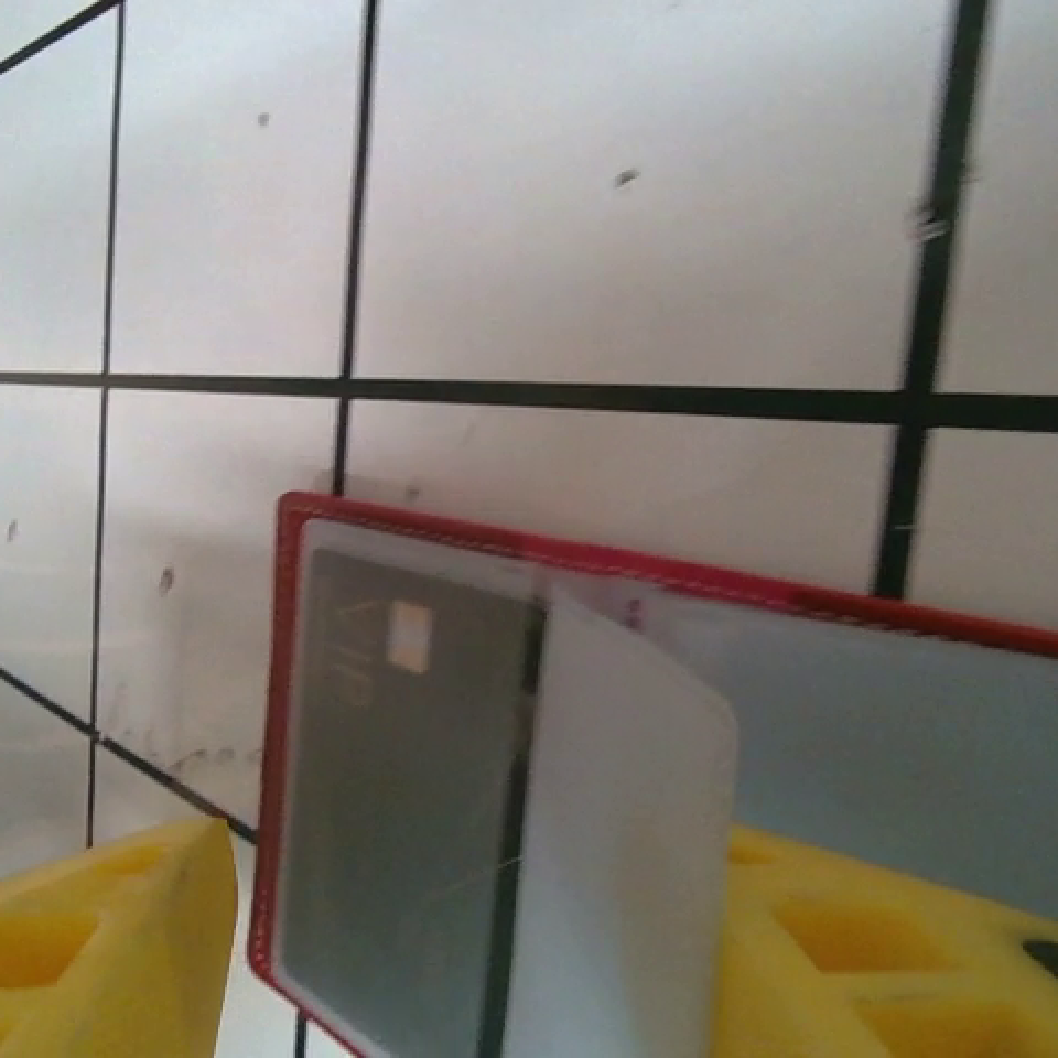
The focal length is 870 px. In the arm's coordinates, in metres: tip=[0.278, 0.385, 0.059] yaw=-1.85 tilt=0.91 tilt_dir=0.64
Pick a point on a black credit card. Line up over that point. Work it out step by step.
Black credit card: at (417, 666)
Going straight down, the gripper lands at: (533, 823)
Gap right in the picture ≈ -0.038 m
Gap up in the picture ≈ 0.015 m
Picture right, in the arm's axes = (cos(yaw), sin(yaw)) = (cos(-1.85), sin(-1.85)) = (-0.276, -0.961)
Picture up, in the arm's axes = (-sin(yaw), cos(yaw)) = (0.961, -0.276)
Move = gap right × picture right + gap up × picture up = -0.038 × (-0.276, -0.961) + 0.015 × (0.961, -0.276) = (0.025, 0.032) m
Goal = tip + move = (0.278, 0.385) + (0.025, 0.032) = (0.303, 0.417) m
Length of the move = √(0.025² + 0.032²) = 0.041 m
Lined up already (within 0.02 m)? 0.041 ≥ 0.02, so no
